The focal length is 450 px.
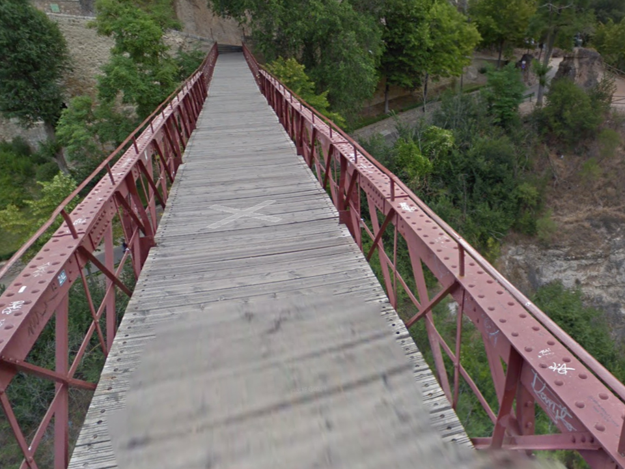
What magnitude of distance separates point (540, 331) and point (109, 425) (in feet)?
8.51

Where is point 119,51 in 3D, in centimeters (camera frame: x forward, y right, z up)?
(1776, -758, 720)

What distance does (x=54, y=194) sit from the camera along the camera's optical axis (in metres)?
16.2

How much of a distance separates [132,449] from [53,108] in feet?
84.2

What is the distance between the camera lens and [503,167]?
20484 mm

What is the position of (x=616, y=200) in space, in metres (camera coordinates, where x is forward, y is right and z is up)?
(19.86, 13.81, 1.55)

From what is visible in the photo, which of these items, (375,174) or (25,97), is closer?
(375,174)

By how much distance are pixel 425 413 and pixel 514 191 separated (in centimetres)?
1986

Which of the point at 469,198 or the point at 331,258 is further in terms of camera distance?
the point at 469,198

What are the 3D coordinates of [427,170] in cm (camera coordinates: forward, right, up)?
(1978, 515, 284)

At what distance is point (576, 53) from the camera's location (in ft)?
80.7

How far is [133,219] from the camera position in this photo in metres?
4.93

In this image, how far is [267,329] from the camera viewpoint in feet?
11.4

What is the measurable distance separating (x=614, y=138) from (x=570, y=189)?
3.33 m

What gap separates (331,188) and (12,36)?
2242cm

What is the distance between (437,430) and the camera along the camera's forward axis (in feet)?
8.33

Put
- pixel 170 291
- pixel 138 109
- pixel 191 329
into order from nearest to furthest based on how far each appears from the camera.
pixel 191 329 < pixel 170 291 < pixel 138 109

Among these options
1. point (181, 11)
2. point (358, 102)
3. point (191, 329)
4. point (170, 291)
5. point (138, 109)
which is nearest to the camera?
point (191, 329)

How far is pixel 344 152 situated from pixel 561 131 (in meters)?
20.9

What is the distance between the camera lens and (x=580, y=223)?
19.8m

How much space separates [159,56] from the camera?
19.2 metres

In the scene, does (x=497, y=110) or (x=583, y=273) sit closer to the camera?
(x=583, y=273)

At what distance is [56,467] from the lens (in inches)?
107
